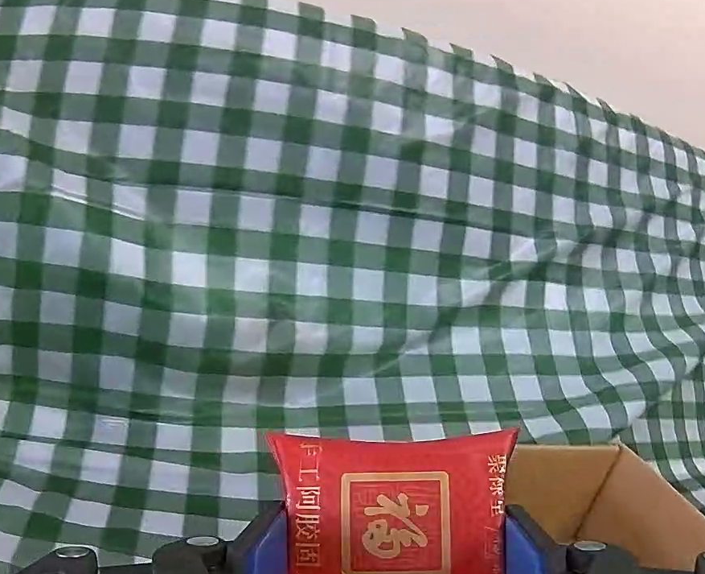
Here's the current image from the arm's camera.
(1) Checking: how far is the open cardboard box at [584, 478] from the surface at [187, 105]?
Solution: 49.5 centimeters.
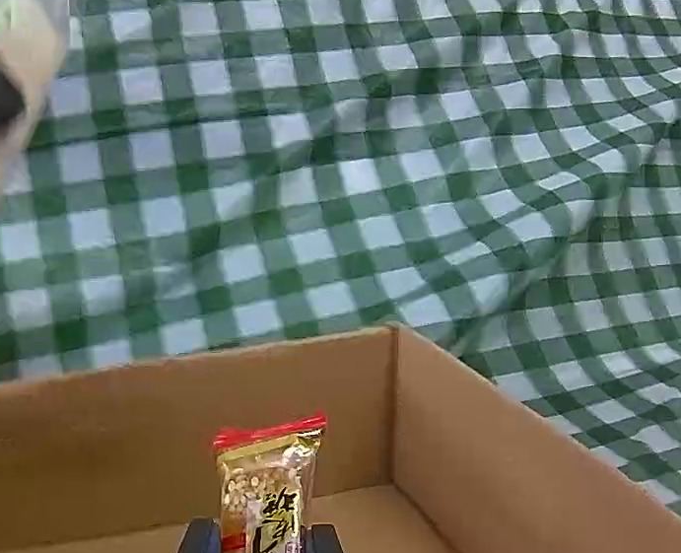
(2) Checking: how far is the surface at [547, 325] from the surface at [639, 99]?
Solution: 30.7 centimeters.
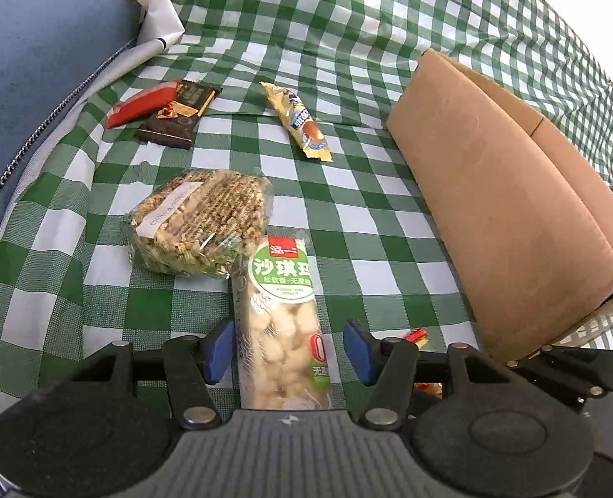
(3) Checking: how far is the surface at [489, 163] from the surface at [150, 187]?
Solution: 27.9 centimeters.
